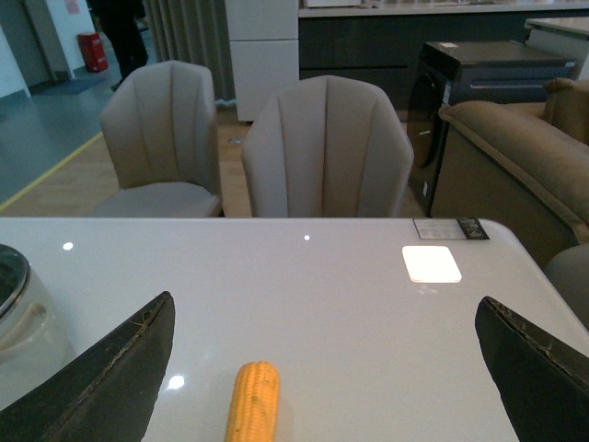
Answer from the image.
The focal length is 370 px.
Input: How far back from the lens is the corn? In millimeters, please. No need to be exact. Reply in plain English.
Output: It's about 372 millimetres away.
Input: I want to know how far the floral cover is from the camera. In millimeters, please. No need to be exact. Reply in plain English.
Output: I can't tell, because I don't see any floral cover.
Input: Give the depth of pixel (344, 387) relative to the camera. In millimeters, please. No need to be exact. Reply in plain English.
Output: Pixel (344, 387) sits about 447 millimetres away.
